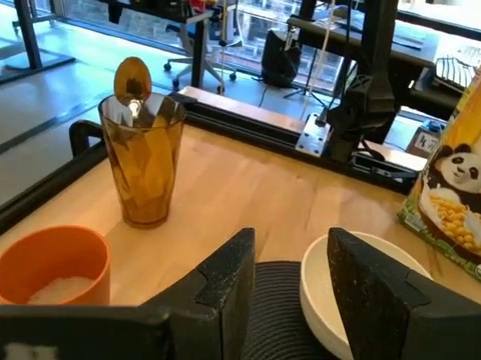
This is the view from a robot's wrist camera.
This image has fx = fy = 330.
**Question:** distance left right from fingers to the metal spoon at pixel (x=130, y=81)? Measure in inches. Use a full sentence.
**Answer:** The lateral shift required before the jaws line up with the metal spoon at pixel (x=130, y=81) is 6.0 inches left.

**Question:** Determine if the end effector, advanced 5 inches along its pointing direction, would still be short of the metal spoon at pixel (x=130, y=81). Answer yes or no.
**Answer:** Yes

